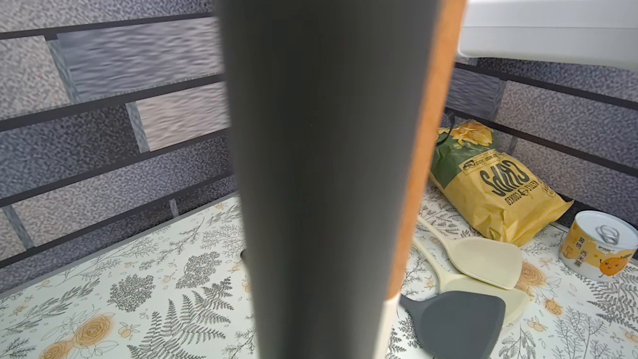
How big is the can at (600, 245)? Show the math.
Actual size ≈ 9.0 cm
Edges: (585, 276), (615, 217)
Apparent size = √((615 − 585)² + (276 − 217)²) = 66 px
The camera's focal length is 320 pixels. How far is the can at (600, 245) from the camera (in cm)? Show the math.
Distance from the camera = focal length × actual size ÷ apparent size = 320 × 9.0 ÷ 66 = 43.6 cm
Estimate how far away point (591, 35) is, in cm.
25.3
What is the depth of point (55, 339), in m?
0.389
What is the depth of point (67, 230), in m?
0.499
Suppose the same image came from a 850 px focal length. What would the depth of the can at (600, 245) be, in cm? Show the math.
Distance from the camera = focal length × actual size ÷ apparent size = 850 × 9.0 ÷ 66 = 115.9 cm
